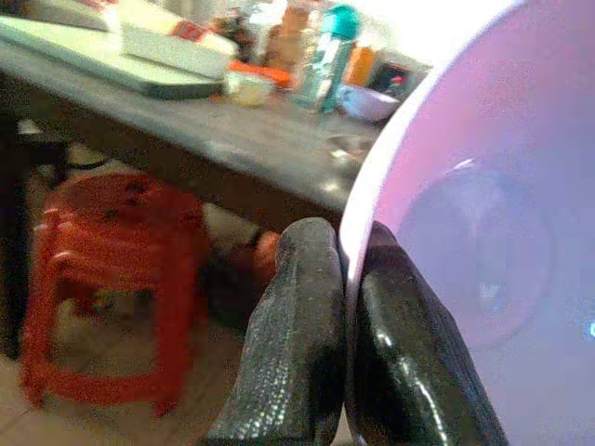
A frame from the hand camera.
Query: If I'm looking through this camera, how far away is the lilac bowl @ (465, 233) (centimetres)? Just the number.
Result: 13.7
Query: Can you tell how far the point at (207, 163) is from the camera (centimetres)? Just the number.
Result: 44.8
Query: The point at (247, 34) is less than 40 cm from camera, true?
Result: no
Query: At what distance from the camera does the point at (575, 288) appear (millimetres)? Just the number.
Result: 146
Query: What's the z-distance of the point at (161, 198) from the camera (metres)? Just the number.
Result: 0.887
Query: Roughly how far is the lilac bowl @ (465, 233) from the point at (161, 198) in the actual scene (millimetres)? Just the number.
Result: 843
